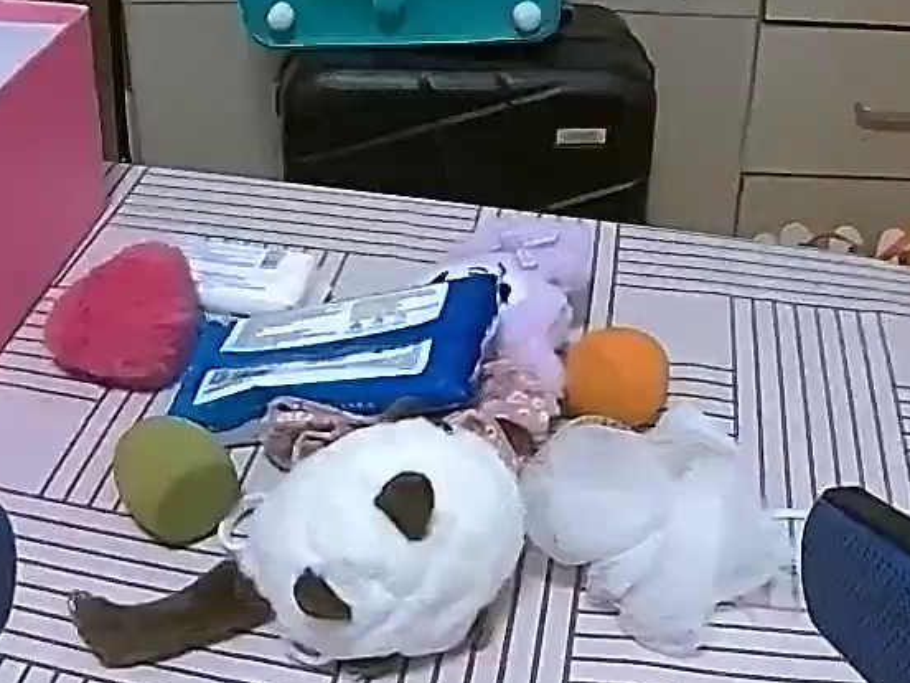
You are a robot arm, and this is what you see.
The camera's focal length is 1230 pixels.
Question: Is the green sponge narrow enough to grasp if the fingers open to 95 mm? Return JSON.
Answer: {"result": true}

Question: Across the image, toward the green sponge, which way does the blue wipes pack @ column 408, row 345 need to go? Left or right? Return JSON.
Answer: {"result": "left"}

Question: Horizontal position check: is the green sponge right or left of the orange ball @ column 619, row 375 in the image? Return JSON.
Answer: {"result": "left"}

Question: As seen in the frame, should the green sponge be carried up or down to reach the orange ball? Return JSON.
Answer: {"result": "up"}

